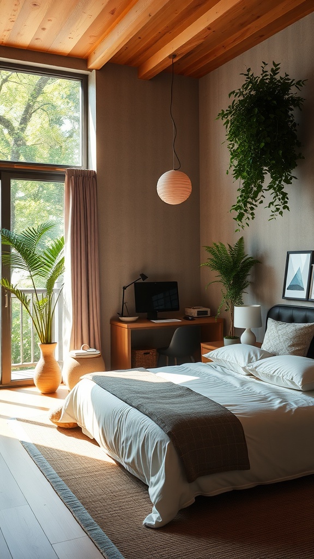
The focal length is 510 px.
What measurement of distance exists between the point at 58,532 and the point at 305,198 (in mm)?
3080

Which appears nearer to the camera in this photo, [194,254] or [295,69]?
[295,69]

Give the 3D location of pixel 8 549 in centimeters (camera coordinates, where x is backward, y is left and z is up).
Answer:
(-226, 66, -120)

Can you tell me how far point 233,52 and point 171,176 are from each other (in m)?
1.46

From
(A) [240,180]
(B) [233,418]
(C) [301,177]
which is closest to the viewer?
(B) [233,418]

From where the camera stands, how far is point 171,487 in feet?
8.07

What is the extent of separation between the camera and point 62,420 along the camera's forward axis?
3824 millimetres

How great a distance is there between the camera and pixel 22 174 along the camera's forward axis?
17.0ft

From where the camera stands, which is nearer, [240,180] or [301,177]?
[301,177]

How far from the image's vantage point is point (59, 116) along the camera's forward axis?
531 centimetres

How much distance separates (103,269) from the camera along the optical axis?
5.33 meters

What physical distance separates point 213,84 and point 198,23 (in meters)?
1.28

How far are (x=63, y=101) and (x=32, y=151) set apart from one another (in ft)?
2.12

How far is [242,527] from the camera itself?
8.03 ft

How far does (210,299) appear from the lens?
18.6ft

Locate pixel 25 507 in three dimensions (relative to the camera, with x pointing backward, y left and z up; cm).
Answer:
(-265, 69, -119)

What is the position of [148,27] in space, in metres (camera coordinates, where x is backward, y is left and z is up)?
(-4.52, 0.08, 2.24)

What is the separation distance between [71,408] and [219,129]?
130 inches

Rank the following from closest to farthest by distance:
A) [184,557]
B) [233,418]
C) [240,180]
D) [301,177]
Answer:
[184,557]
[233,418]
[301,177]
[240,180]

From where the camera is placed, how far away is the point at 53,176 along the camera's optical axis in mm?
5316

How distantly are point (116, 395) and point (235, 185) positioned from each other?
276cm

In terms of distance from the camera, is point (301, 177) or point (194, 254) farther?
point (194, 254)

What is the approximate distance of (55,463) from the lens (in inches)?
127
